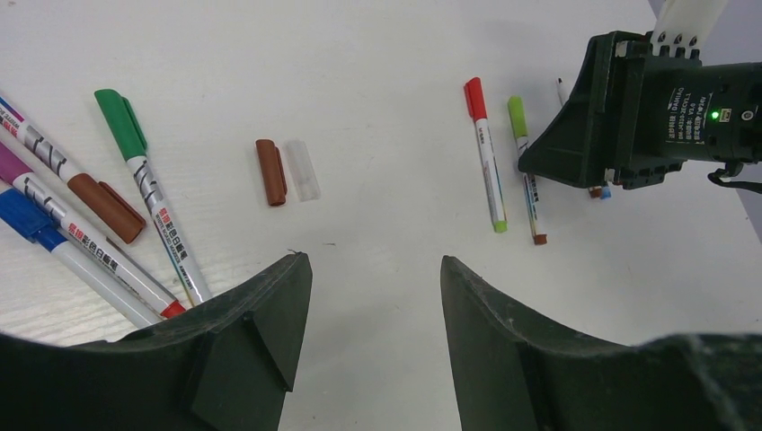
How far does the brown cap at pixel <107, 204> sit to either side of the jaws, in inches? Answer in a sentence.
I'd say 5.4 inches to the left.
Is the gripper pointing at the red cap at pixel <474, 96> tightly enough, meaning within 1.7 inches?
Nope
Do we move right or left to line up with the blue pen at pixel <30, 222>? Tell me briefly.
Hmm, left.
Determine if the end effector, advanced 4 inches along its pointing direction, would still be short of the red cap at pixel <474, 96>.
Yep
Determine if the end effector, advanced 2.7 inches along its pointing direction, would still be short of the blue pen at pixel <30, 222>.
Nope
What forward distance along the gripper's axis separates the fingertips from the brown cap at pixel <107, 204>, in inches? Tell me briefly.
1.8 inches ahead.
